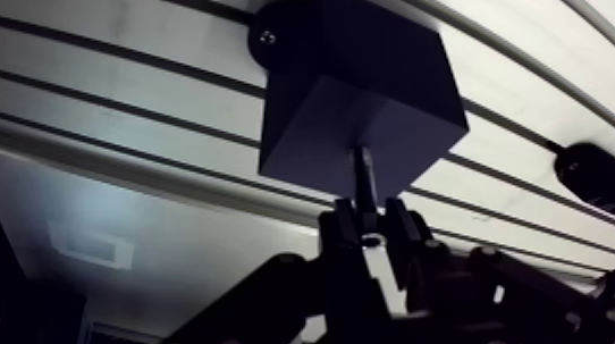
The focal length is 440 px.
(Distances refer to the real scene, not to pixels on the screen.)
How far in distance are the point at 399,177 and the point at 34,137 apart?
0.285 metres

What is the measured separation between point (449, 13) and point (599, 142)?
0.185 metres

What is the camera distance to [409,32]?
21.0 cm

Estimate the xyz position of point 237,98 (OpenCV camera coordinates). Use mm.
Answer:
(-44, -47, 271)

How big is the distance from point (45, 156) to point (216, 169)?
0.145 metres

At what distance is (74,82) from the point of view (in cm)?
25.5

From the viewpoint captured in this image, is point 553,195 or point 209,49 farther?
point 553,195

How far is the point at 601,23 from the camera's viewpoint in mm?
210

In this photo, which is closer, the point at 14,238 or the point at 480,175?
the point at 480,175

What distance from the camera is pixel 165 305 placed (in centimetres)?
59.2

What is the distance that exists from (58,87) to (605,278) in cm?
75.0

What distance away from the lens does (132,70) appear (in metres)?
0.250

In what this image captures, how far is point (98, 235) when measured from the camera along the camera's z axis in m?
0.413

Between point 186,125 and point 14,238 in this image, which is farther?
point 14,238

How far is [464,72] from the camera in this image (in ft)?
0.809

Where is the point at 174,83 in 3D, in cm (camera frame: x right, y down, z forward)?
(-8.3, -5.6, 26.0)

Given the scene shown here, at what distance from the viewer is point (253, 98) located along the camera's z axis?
27.0cm
